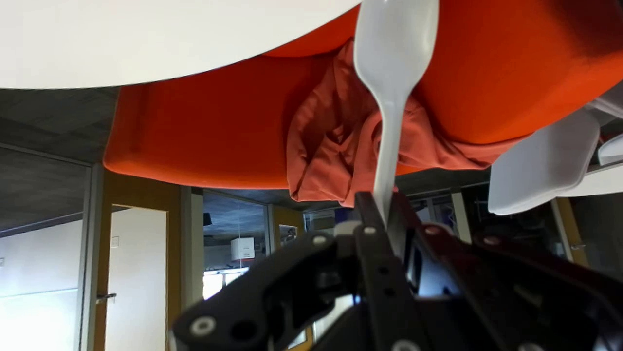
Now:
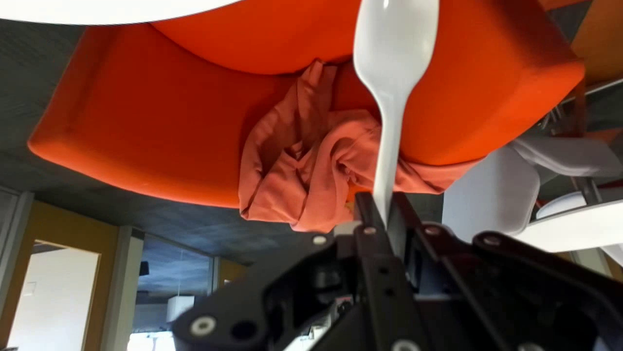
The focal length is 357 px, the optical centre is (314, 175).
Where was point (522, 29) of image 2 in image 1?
[573, 15]
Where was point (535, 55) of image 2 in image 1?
[587, 45]
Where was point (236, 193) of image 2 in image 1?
[285, 178]
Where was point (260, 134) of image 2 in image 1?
[301, 120]
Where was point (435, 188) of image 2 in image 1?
[480, 164]
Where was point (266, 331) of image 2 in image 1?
on the gripper
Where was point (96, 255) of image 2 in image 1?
[164, 212]
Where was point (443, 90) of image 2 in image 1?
[486, 72]
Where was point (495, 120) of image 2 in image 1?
[542, 106]
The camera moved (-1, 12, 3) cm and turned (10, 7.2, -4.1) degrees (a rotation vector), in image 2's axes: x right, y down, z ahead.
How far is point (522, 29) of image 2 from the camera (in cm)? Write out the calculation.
Same point in image 1: (573, 15)
Lens distortion: small
Corrected for the turn = (573, 15) rotated by (-10, -7.2, 4.1) degrees = (506, 109)
Disparity in y = 109 - 29 = 80 px
Pixels from centre = 109 - 175 = -66 px
Depth = (focal length * move down - pixels from centre * move ahead) / disparity = (357 * 12 - (-66) * 3) / 80 = (4284 - (-198)) / 80 = 4482 / 80 = 56.0 cm
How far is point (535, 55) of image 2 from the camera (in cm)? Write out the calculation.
Same point in image 1: (587, 45)
Lens distortion: small
Corrected for the turn = (587, 45) rotated by (-10, -7.2, 4.1) degrees = (518, 135)
Disparity in y = 135 - 55 = 80 px
Pixels from centre = 135 - 175 = -40 px
Depth = (focal length * move down - pixels from centre * move ahead) / disparity = (357 * 12 - (-40) * 3) / 80 = (4284 - (-120)) / 80 = 4404 / 80 = 55.0 cm
